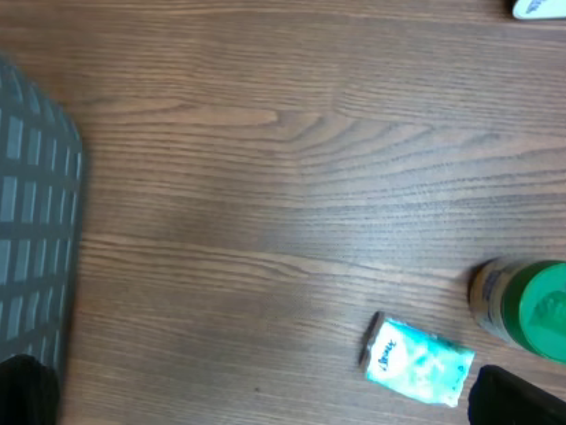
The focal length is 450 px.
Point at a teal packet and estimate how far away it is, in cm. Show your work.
Position in the image: (414, 362)
Edge pixels: (367, 343), (463, 383)
Span in the image = √((463 − 367)² + (383 − 343)²) = 104 px
Actual span ≈ 7.7 cm
Distance = focal length × actual span / span in the image = 450 × 7.7 / 104 = 33.3 cm
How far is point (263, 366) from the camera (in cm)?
38.0
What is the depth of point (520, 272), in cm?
30.1
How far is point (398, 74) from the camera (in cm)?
37.8
